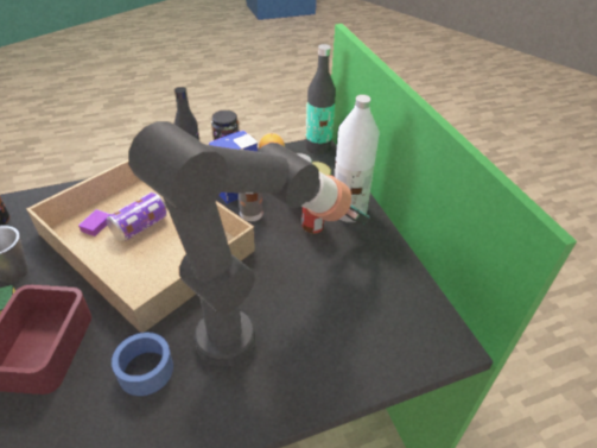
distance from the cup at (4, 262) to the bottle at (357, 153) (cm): 74.9
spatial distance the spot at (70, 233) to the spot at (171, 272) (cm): 27.6
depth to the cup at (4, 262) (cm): 97.6
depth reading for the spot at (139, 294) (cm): 100.6
